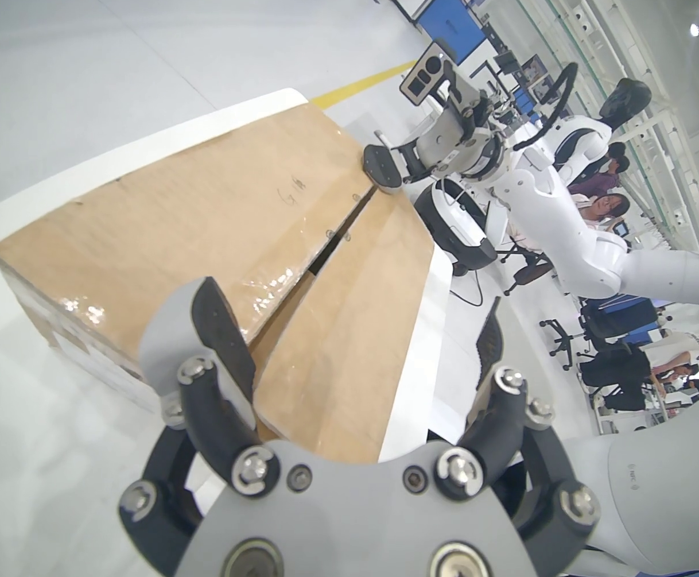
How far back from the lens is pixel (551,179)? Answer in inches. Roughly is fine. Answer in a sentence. Pixel (551,179) is at a depth of 14 inches.
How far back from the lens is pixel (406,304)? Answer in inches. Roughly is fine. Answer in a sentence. Pixel (406,304) is at a depth of 11 inches.
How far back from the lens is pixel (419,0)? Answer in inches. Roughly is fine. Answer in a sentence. Pixel (419,0) is at a depth of 179 inches.
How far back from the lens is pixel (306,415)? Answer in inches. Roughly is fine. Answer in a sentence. Pixel (306,415) is at a depth of 7 inches.
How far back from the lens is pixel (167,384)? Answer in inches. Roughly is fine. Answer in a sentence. Pixel (167,384) is at a depth of 3 inches.
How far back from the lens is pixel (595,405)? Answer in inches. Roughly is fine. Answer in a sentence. Pixel (595,405) is at a depth of 126 inches.
